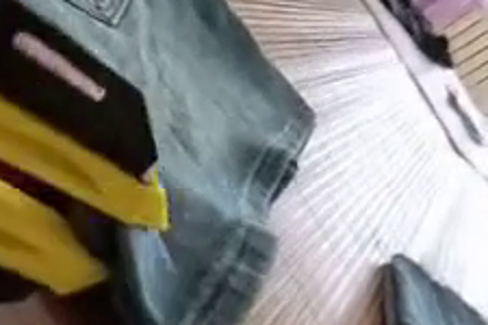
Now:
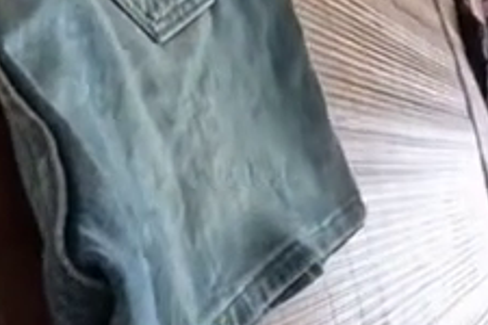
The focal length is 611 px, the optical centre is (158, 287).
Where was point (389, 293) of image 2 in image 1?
[371, 214]
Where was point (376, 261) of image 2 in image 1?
[350, 189]
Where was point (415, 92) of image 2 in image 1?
[327, 29]
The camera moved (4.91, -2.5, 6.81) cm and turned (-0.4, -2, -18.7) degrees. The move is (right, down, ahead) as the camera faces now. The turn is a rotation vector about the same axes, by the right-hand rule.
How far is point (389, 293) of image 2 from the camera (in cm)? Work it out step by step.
Same point in image 1: (371, 214)
Lens distortion: too large to triangulate
Estimated depth ≈ 71.4 cm
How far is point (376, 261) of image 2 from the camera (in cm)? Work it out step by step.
Same point in image 1: (350, 189)
Lens distortion: too large to triangulate
Estimated depth ≈ 69.8 cm
